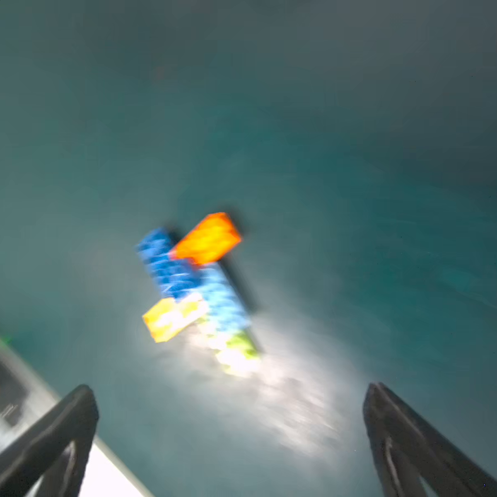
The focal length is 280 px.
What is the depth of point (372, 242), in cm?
24.2
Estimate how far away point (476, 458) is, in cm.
21.2
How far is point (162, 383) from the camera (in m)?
0.318
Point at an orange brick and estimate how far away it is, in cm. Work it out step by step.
Position in the image: (213, 237)
Endpoints: (189, 258), (231, 222)
Apparent size = √((231 - 189)² + (258 - 222)²) = 55 px
Real size ≈ 5.5 cm
Distance from the camera = focal length × real size / apparent size = 280 × 5.5 / 55 = 28.0 cm
